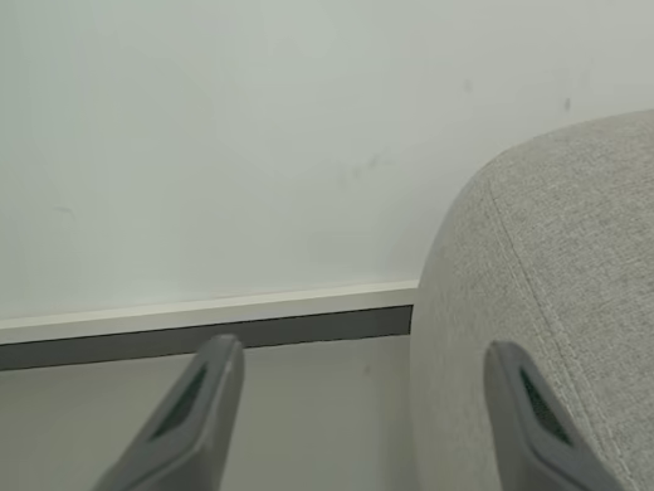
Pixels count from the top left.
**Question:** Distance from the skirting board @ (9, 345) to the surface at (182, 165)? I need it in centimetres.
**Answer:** 31.2 centimeters

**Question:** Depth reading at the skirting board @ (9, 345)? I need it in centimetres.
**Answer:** 70.2 centimeters

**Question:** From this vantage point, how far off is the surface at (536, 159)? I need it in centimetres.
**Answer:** 30.8 centimeters

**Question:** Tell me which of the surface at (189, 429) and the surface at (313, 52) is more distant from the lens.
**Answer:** The surface at (313, 52)

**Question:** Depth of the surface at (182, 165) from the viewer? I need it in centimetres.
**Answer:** 59.2 centimeters

